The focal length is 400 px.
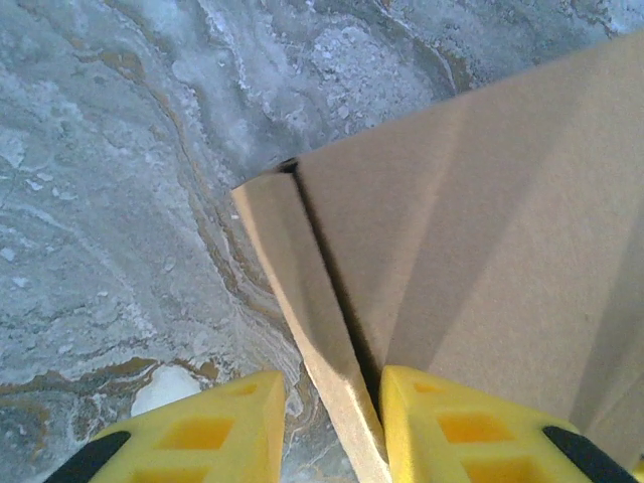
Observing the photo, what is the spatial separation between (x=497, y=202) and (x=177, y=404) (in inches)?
3.61

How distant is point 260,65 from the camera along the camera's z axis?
0.391 feet

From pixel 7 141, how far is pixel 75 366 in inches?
2.22

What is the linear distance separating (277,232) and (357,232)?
1.9cm

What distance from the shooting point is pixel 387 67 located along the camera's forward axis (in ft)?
0.461

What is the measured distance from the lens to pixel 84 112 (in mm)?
98

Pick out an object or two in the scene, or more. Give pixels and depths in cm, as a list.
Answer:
- paper box (483, 231): 10.6 cm

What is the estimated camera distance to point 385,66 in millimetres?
140

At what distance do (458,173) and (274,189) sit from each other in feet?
0.163

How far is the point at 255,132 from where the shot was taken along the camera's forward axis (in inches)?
4.67

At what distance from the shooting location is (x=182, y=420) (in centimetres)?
6.9

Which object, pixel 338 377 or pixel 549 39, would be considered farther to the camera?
pixel 549 39

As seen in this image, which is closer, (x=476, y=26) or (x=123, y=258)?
(x=123, y=258)

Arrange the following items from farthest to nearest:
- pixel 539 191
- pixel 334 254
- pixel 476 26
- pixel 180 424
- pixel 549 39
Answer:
1. pixel 549 39
2. pixel 476 26
3. pixel 539 191
4. pixel 334 254
5. pixel 180 424

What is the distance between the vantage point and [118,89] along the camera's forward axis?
4.01 inches

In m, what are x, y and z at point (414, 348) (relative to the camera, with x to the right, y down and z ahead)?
(0.022, 0.027, 0.099)

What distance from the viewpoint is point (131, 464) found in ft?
0.182

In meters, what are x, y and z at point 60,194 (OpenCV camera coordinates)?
(-0.065, -0.012, 0.096)
